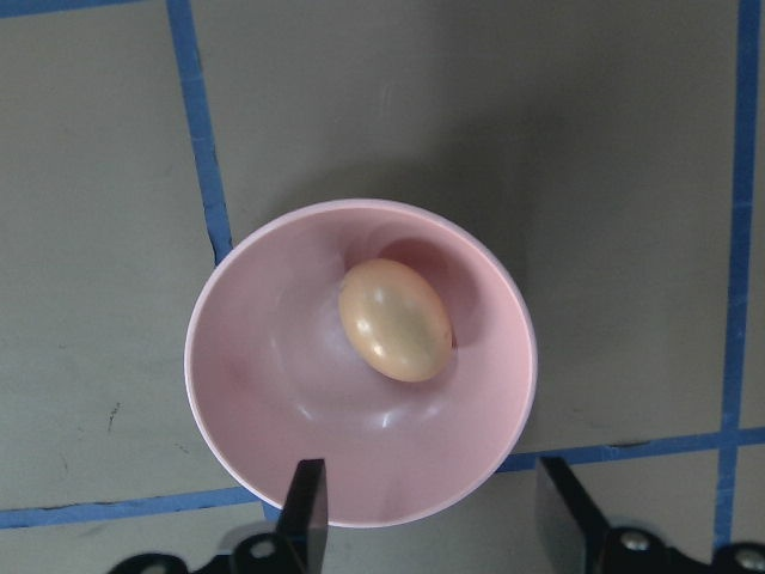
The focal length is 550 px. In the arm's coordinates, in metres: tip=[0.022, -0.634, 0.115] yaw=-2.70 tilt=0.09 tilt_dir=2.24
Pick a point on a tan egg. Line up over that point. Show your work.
Tan egg: at (395, 321)
Where the gripper would land: (411, 385)
Offset right in the image ≈ -0.007 m
Offset up in the image ≈ 0.030 m
Image right, in the arm's axes = (cos(yaw), sin(yaw)) = (cos(-2.70), sin(-2.70)) = (-0.904, -0.427)
Image up, in the arm's axes = (-sin(yaw), cos(yaw)) = (0.427, -0.904)
Move = offset right × image right + offset up × image up = -0.007 × (-0.904, -0.427) + 0.030 × (0.427, -0.904) = (0.019, -0.024) m
Target = tip + move = (0.022, -0.634) + (0.019, -0.024) = (0.041, -0.658) m
Distance to move = √(0.019² + (-0.024)²) = 0.031 m
Lined up before the move (within 0.02 m)? 0.031 ≥ 0.02, so no
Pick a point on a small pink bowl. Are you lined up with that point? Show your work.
Small pink bowl: at (209, 360)
Where the gripper would land: (411, 385)
Offset right in the image ≈ -0.081 m
Offset up in the image ≈ 0.017 m
Image right, in the arm's axes = (cos(yaw), sin(yaw)) = (cos(-2.70), sin(-2.70)) = (-0.904, -0.427)
Image up, in the arm's axes = (-sin(yaw), cos(yaw)) = (0.427, -0.904)
Move = offset right × image right + offset up × image up = -0.081 × (-0.904, -0.427) + 0.017 × (0.427, -0.904) = (0.080, 0.019) m
Target = tip + move = (0.022, -0.634) + (0.080, 0.019) = (0.102, -0.615) m
Distance to move = √(0.080² + 0.019²) = 0.082 m
Lined up (within 0.02 m)? 0.082 ≥ 0.02, so no
